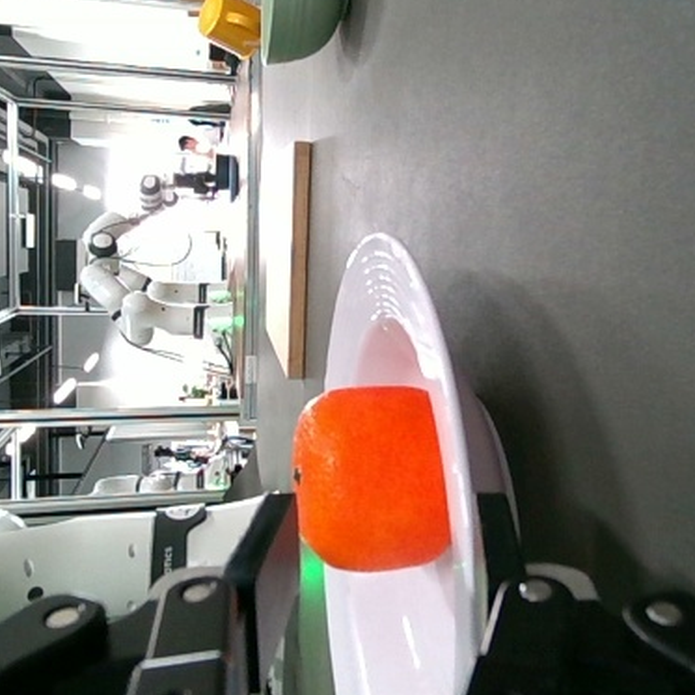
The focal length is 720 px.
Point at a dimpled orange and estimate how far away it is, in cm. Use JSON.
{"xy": [369, 490], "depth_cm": 20.9}
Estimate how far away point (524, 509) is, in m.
0.218
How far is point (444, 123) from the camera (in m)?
0.300
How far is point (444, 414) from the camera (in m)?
0.172
